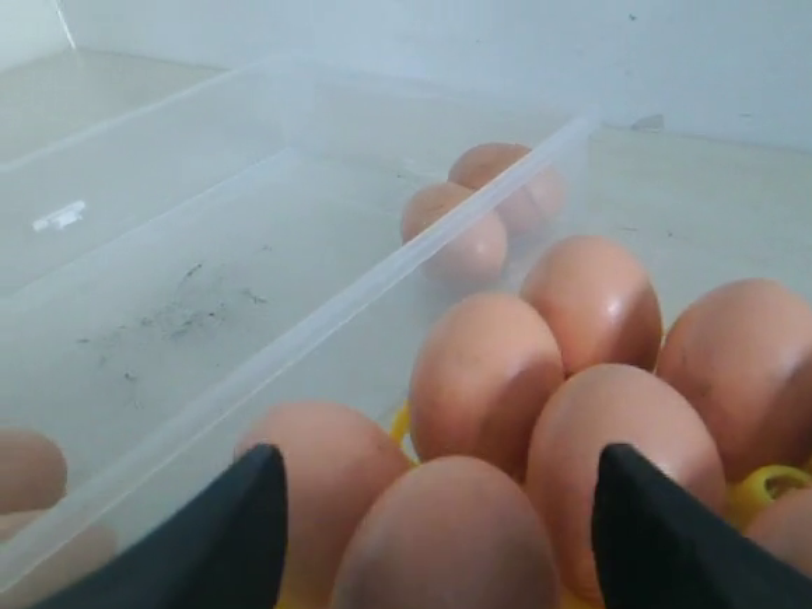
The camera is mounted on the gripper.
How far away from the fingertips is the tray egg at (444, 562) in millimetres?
13 millimetres

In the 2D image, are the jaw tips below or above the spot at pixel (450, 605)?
above

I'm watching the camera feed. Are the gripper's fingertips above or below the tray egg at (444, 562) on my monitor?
above

